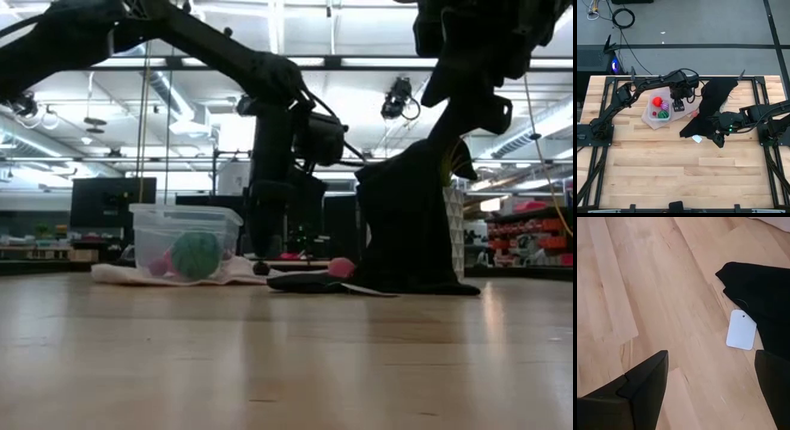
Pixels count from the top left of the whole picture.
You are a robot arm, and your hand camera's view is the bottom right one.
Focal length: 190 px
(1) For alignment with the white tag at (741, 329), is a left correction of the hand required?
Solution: No.
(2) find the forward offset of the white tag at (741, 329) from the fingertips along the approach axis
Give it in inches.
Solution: 5.7 inches.
